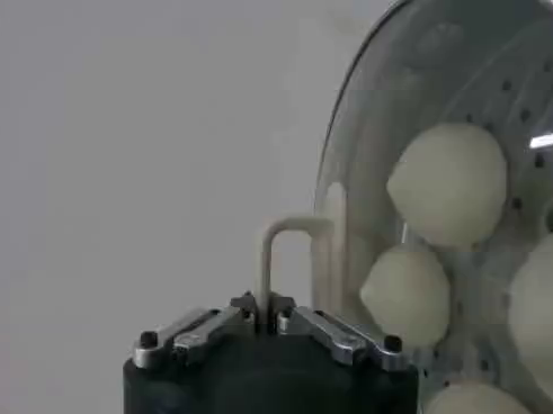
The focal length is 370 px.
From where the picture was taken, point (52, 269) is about 50.4 cm away.
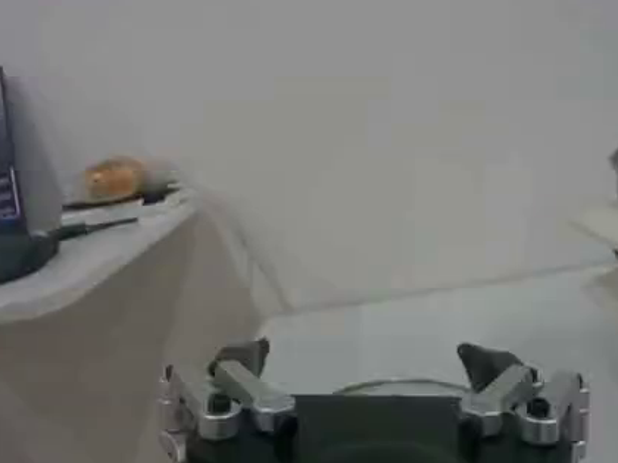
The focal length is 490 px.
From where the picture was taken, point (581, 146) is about 63.6 cm away.
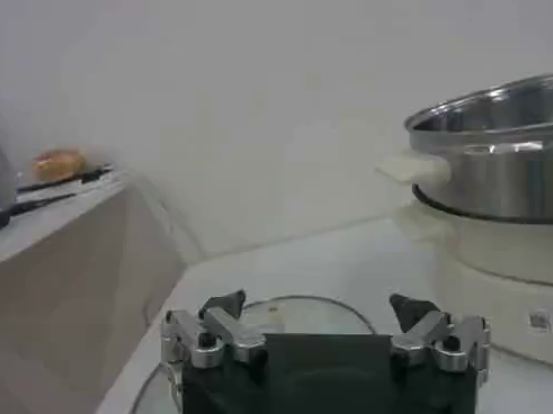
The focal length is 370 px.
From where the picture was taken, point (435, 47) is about 64.2 cm away.
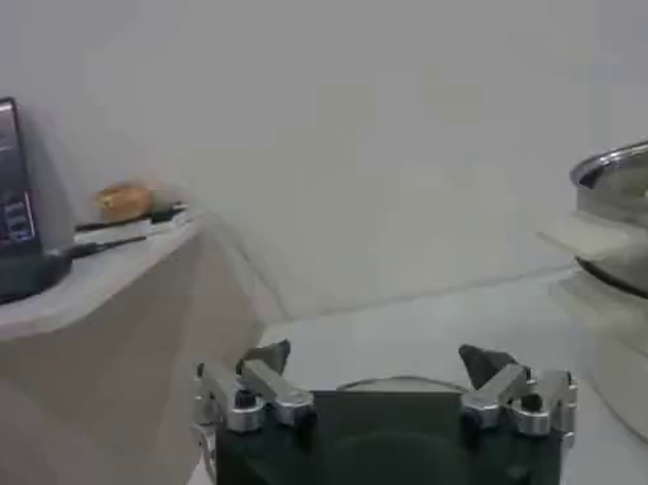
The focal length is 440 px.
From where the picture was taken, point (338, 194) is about 71.1 cm away.
